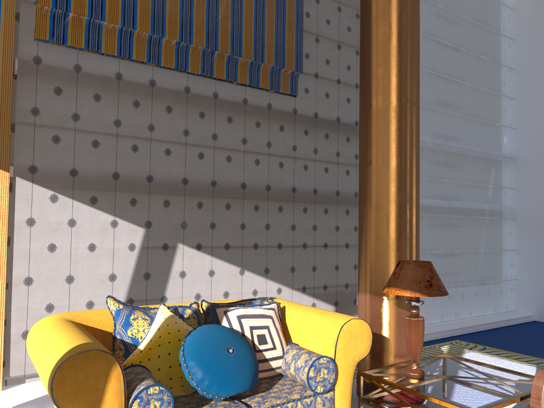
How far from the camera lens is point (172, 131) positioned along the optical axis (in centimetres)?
453

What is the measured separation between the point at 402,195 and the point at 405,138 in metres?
0.45

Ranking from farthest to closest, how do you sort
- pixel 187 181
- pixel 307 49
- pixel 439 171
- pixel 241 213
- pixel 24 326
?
pixel 439 171
pixel 307 49
pixel 241 213
pixel 187 181
pixel 24 326

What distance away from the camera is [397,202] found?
12.2 ft

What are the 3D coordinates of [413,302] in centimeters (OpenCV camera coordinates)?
(90, 64, 321)

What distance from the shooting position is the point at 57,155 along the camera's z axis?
12.9ft

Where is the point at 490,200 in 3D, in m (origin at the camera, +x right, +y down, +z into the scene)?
(3.25, -0.14, 7.34)

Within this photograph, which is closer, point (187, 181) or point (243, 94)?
point (187, 181)

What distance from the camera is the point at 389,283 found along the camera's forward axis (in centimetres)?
323

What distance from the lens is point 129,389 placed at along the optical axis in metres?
2.22

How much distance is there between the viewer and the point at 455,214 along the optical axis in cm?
680

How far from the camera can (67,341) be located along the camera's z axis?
7.25 ft

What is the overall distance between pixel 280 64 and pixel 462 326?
4.24m

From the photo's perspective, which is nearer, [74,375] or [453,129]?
[74,375]

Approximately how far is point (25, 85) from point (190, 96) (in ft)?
4.72

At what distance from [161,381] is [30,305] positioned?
1850 mm

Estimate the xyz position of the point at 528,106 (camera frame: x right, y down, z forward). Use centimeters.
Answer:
(402, -167, 769)

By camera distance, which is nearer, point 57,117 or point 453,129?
point 57,117

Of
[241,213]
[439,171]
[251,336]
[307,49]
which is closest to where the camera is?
[251,336]

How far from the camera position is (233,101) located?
4921 mm

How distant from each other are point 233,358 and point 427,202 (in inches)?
182

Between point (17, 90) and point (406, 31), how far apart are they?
316 cm

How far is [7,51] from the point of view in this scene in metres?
3.72
